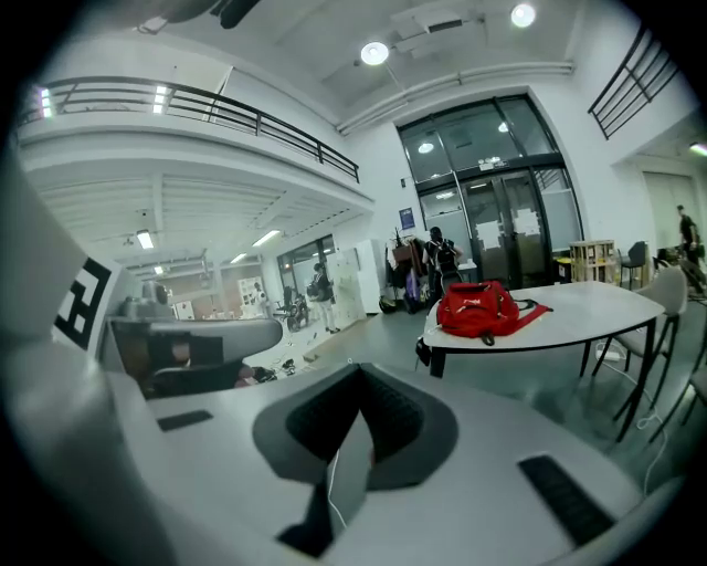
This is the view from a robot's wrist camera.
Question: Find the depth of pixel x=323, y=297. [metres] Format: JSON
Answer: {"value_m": 3.715}

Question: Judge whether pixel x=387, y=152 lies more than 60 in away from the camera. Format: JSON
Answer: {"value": true}

